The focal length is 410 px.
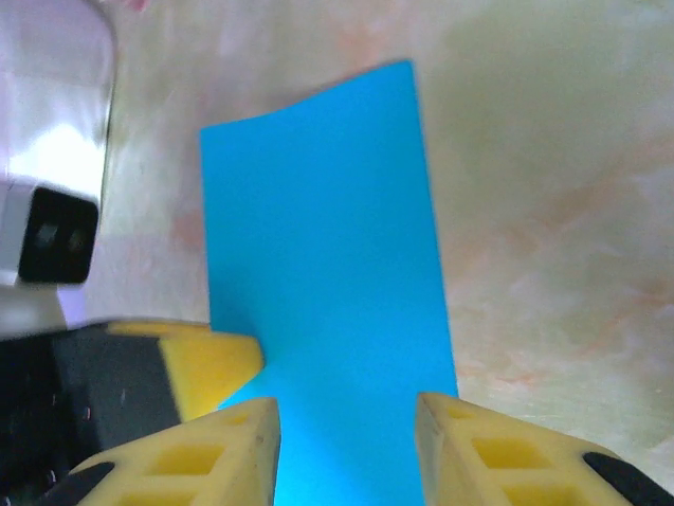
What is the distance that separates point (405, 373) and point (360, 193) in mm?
72

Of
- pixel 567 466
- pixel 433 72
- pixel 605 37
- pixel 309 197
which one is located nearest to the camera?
pixel 567 466

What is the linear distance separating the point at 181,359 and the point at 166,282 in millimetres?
207

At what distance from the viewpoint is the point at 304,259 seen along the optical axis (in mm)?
178

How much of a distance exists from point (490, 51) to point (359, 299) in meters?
0.097

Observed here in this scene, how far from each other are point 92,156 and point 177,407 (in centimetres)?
39.6

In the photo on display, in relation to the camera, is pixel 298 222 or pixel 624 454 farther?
pixel 298 222

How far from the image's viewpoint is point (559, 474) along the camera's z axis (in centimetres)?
5.9

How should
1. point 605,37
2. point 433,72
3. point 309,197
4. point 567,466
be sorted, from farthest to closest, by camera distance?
1. point 309,197
2. point 433,72
3. point 605,37
4. point 567,466

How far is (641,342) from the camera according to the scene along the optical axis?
10.2 cm

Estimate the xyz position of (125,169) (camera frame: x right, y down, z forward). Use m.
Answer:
(-0.210, -0.083, 0.408)

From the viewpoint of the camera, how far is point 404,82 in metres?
0.151

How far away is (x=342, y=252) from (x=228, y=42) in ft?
0.534

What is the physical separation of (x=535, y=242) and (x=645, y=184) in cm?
3.0

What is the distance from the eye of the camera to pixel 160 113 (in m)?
0.333

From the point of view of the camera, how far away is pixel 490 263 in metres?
0.131

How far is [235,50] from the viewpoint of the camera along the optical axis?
240 mm

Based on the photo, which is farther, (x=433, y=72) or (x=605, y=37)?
(x=433, y=72)

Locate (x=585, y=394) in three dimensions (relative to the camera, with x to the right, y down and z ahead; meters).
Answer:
(0.068, 0.039, 0.112)

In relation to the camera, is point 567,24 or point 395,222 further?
point 395,222

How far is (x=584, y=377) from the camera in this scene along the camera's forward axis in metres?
0.112

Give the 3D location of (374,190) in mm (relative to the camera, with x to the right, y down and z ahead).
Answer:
(15, -25, 162)

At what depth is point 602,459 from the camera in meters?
0.062
